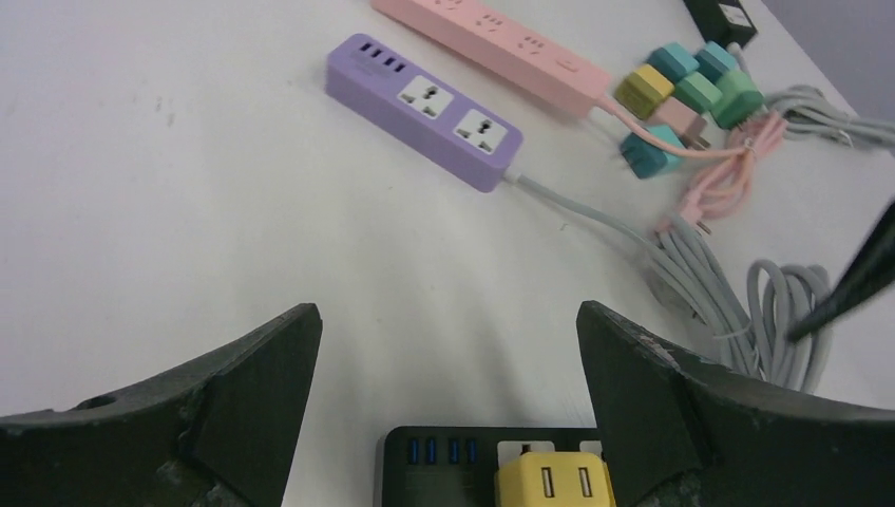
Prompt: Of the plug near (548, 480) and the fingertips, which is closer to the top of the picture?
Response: The fingertips are nearer the top of the picture than the plug near (548, 480).

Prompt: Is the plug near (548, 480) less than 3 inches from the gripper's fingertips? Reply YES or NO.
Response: NO

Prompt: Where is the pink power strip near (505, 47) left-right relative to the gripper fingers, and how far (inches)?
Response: The arm's lateral step to align the jaws with the pink power strip near (505, 47) is 1.8 inches right.

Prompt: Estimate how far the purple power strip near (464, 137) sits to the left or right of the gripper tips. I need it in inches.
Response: Compared with the fingertips, the purple power strip near (464, 137) sits off to the side by 0.4 inches right.

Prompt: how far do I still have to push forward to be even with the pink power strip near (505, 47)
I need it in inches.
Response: Ignoring sideways offset, the pink power strip near (505, 47) is ahead of the fingertips along the gripper's axis by 11.8 inches.

